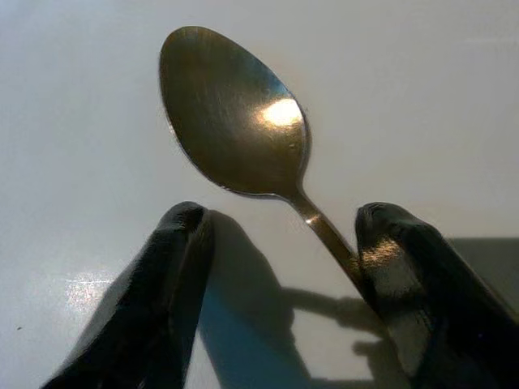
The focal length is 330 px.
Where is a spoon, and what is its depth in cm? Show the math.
Pixel: (244, 146)
Endpoints: (229, 190), (304, 114)
Size in the image = √((304 − 229)² + (190 − 114)²) = 107 px
Physical size ≈ 3.8 cm
Distance = focal length × physical size / size in the image = 330 × 3.8 / 107 = 11.7 cm
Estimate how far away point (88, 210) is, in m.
0.105
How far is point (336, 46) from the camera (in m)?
0.120
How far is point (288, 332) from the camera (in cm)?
9.2
